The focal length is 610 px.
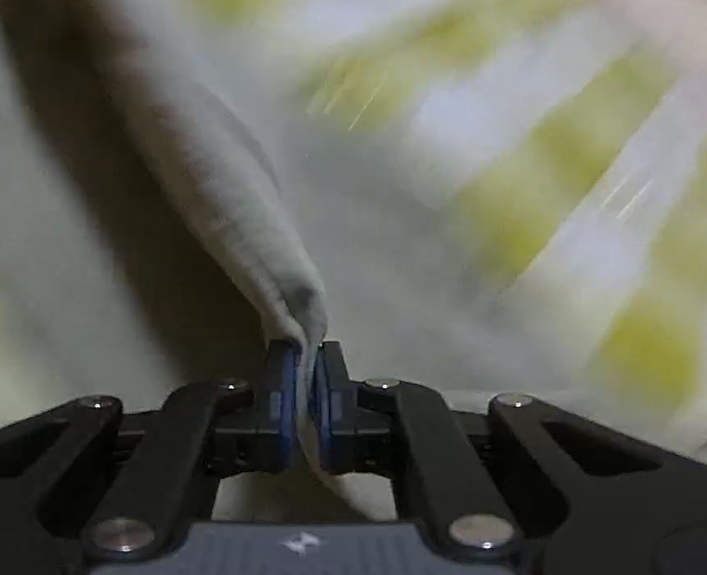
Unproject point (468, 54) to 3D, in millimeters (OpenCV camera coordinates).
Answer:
(79, -153, 379)

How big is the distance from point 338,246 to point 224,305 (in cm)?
8.5

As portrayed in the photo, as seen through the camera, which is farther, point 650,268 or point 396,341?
point 650,268

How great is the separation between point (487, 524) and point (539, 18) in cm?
47.1

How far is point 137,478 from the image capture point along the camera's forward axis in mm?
67

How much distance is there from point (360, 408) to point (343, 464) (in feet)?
0.036

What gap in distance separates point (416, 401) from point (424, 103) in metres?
0.269

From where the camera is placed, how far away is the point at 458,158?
12.59 inches

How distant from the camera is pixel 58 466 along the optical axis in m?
0.068

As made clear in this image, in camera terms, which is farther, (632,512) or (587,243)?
(587,243)

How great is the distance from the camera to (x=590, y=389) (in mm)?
255

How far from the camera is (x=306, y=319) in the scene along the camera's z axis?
0.485 feet

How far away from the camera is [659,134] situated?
42.4cm

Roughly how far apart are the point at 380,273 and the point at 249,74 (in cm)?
12.5

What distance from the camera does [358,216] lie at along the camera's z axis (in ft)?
0.892

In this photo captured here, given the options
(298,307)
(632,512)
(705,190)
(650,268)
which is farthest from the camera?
(705,190)

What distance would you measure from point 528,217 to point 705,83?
382 mm

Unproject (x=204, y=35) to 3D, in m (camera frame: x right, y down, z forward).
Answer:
(-0.078, -0.133, 0.297)

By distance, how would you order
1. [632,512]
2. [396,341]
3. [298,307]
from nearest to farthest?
[632,512]
[298,307]
[396,341]

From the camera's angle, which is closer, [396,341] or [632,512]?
[632,512]

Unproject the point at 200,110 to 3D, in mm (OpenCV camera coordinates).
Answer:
(-44, -50, 165)

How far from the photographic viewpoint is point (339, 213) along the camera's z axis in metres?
0.270

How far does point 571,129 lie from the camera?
37.7 centimetres
